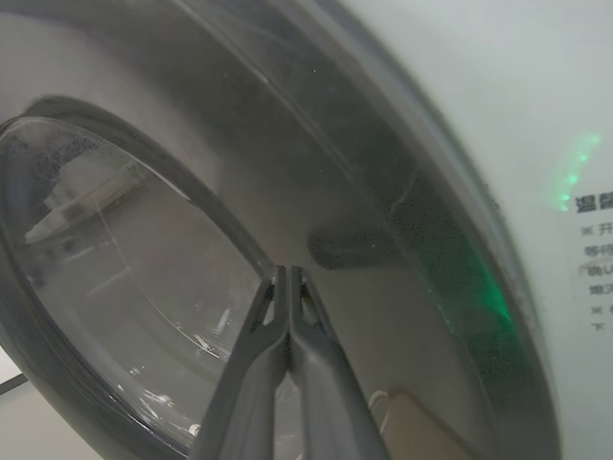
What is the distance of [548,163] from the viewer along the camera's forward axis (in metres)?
0.083

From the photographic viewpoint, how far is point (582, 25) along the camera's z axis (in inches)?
2.87

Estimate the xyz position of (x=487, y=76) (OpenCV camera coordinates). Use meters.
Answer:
(0.042, -0.035, 0.085)

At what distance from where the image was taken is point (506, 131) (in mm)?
89

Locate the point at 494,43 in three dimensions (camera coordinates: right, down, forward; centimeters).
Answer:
(4.2, -4.1, 8.2)

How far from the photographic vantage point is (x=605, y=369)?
3.92 inches

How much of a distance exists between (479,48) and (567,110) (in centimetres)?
2.3

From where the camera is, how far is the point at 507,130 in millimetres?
89

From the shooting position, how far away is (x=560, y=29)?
75mm

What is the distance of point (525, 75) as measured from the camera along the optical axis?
82 millimetres

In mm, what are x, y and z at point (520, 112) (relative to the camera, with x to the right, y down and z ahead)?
(49, -27, 86)

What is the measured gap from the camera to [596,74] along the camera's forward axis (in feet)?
0.248

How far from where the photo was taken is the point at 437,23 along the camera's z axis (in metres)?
0.085
